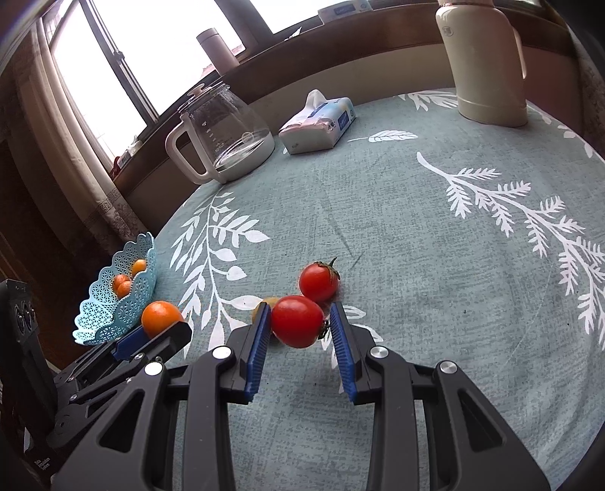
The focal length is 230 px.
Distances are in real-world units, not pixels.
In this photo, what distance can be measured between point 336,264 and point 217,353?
4.98 inches

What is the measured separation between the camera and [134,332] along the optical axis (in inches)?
5.96

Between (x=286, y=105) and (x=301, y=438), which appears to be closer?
(x=301, y=438)

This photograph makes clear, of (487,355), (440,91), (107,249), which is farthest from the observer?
(107,249)

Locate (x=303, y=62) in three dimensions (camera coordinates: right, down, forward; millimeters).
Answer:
(6, -456, 432)

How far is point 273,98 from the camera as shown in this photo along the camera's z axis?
51.7 cm

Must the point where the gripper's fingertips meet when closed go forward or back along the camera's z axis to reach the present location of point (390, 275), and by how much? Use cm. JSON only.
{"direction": "forward", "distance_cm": 2.6}

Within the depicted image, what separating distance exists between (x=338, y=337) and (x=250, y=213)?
240 mm

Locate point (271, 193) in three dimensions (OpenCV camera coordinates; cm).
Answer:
(-3.9, -7.4, 30.5)

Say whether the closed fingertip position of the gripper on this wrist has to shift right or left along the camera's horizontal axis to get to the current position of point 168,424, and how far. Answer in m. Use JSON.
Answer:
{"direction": "left", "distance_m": 0.044}

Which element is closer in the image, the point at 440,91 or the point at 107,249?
the point at 440,91

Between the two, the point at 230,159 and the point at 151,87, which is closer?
the point at 230,159

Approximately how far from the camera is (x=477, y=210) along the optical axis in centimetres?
14.6

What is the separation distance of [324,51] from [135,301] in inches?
24.36

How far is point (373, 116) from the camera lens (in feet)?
1.176

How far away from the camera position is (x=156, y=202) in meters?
0.862

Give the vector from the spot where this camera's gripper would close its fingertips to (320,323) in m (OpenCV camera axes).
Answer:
(0.009, 0.001, -0.015)

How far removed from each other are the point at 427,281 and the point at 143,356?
0.617 ft

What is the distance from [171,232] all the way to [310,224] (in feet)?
0.996

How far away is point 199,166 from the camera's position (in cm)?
70.3

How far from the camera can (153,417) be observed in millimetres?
43

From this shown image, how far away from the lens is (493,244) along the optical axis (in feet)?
0.405

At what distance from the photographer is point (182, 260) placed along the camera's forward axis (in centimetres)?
31.0

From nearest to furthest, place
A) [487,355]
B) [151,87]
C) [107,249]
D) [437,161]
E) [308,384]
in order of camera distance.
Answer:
[487,355] < [308,384] < [437,161] < [151,87] < [107,249]

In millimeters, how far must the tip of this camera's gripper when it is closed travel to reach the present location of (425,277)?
85

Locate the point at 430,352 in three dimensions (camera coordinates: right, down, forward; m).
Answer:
(0.073, 0.058, 0.107)

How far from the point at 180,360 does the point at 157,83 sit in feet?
3.303
